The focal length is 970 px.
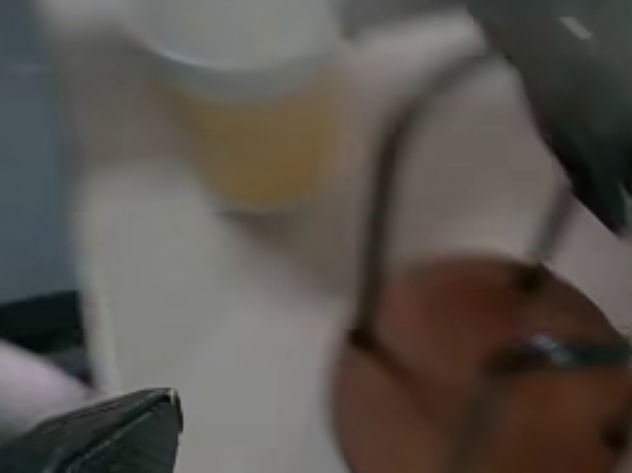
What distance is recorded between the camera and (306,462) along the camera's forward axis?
1.013 feet

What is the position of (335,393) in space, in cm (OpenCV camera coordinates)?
(0.7, 5.2, 31.7)

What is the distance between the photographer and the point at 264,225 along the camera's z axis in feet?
1.191

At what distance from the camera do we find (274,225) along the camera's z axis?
363 millimetres

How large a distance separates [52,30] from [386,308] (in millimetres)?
195

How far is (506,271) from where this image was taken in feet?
1.108

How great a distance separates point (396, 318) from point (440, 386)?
31mm

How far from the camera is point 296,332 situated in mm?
337

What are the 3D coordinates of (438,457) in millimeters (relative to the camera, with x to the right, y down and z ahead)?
(39, 70, 300)

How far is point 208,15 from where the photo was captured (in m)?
0.341

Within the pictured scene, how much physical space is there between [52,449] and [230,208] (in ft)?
0.947

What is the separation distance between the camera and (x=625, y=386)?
1.036 ft

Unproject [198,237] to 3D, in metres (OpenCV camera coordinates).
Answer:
(-0.042, 0.001, 0.362)

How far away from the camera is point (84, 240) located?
14.36 inches

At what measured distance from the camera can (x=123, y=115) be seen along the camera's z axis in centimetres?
39.7
